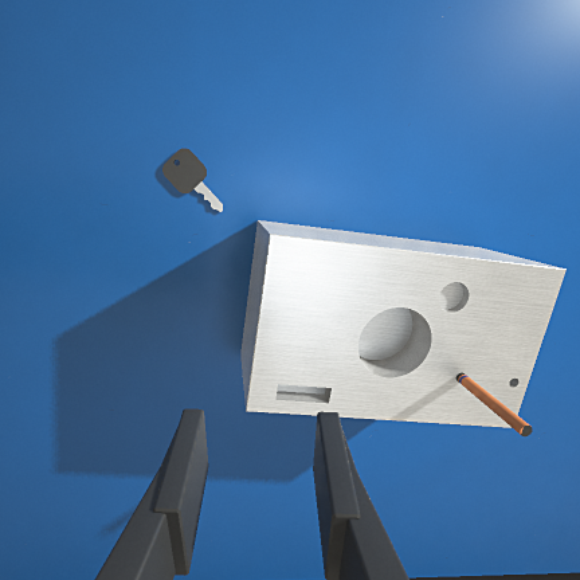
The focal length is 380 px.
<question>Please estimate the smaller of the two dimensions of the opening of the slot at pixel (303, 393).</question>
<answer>About 1.0 centimetres.</answer>
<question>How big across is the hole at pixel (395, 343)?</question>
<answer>About 4.3 centimetres.</answer>
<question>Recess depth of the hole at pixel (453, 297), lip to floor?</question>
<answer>About 0.5 centimetres.</answer>
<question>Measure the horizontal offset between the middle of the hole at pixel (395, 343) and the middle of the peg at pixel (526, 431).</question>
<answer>About 4.8 centimetres.</answer>
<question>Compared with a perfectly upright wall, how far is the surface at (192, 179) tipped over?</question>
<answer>About 89 deg.</answer>
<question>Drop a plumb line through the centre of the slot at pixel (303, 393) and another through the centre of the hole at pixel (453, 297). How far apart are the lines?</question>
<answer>About 9.9 centimetres.</answer>
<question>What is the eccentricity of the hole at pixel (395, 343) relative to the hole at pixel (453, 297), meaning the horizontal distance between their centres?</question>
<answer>About 4.1 centimetres.</answer>
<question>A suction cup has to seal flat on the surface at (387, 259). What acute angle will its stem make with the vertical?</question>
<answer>About 0 deg.</answer>
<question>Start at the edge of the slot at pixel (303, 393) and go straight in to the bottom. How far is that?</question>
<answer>About 1.0 centimetres.</answer>
